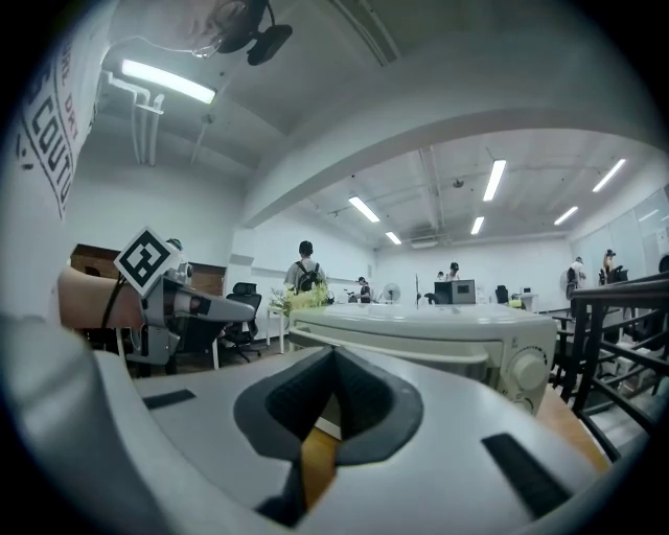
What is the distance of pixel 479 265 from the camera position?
3.76m

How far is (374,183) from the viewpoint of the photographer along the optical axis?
112.53 inches

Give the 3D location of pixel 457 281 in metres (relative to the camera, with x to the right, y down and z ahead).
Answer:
(1.860, 0.249, 2.047)

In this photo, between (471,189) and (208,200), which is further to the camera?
(471,189)

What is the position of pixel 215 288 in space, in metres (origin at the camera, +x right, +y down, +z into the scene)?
(-1.821, 0.359, 2.046)

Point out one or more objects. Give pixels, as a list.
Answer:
- round knob (527, 369)

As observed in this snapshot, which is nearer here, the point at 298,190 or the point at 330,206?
the point at 298,190

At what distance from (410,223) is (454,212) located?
131.4cm

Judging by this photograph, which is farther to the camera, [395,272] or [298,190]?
[395,272]

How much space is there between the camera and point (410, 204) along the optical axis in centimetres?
348.3

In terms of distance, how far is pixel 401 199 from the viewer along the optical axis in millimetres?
3303

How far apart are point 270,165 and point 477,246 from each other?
5663mm

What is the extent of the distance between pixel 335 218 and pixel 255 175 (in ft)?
7.43

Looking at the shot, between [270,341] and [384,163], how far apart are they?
12.162 feet

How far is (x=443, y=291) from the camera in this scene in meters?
2.20

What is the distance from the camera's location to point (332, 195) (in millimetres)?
3323

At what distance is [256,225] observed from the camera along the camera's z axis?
216.6 centimetres

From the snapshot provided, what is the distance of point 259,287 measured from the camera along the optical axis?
100.76 inches
